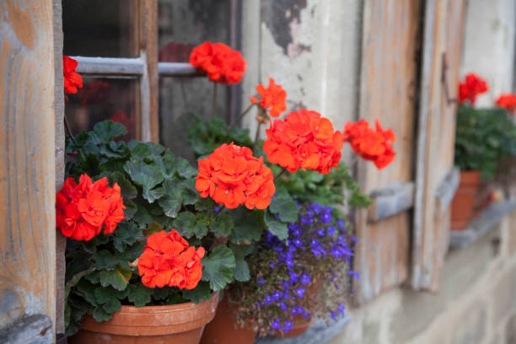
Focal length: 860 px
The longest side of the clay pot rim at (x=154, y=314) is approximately 0.6 feet.
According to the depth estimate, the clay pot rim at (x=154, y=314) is 3.7 feet from the camera.
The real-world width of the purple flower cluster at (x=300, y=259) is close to 0.5 feet.
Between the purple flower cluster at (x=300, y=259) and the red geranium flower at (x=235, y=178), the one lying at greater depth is the purple flower cluster.
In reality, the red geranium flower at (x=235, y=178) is 0.3 feet wide.
